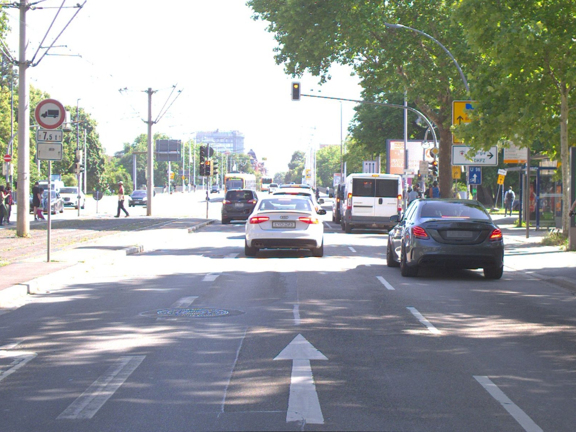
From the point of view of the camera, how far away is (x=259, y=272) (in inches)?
883

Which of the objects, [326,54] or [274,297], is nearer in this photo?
[274,297]

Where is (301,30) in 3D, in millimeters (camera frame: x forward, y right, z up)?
(53217, 606, 7948)

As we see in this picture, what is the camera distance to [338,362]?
10.8 meters

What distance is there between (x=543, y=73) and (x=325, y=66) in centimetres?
1865

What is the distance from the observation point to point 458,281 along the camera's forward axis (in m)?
20.7

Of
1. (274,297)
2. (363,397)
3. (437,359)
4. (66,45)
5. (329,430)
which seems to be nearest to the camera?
(329,430)

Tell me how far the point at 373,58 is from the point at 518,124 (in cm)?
2122

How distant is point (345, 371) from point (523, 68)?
2242cm

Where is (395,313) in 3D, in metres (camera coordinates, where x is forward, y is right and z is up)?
(15.24, 1.32, -1.19)

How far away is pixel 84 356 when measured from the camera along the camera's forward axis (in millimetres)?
11403

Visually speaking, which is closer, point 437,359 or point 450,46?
point 437,359

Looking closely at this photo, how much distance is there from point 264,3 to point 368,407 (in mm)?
47646

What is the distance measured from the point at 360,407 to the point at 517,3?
80.0ft

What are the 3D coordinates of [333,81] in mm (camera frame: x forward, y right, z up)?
(55791, 2065, 6048)

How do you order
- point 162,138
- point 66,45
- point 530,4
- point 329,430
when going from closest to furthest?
point 329,430 < point 530,4 < point 66,45 < point 162,138

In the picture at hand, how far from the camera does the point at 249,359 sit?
11.1 meters

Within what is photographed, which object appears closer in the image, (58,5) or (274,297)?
(274,297)

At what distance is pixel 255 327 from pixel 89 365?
287 centimetres

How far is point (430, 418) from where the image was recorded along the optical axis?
27.5 feet

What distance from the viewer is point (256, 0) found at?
184 feet

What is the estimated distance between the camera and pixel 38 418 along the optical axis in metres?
8.24

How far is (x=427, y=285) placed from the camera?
20.0 meters
